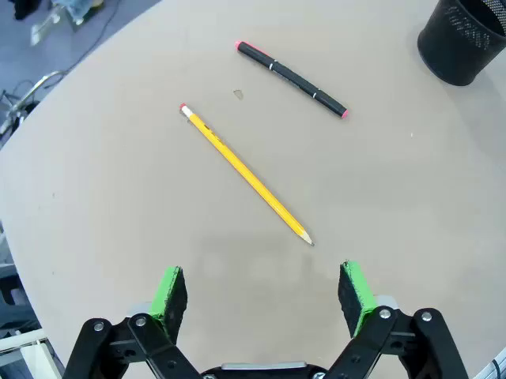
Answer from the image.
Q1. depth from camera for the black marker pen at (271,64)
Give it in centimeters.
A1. 25.7

